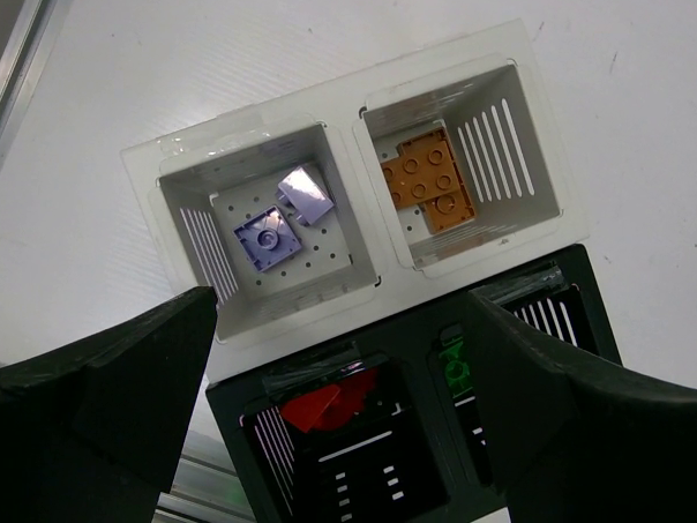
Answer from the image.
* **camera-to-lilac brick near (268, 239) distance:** 28 centimeters
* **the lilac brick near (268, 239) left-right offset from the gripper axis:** left: 5 centimeters
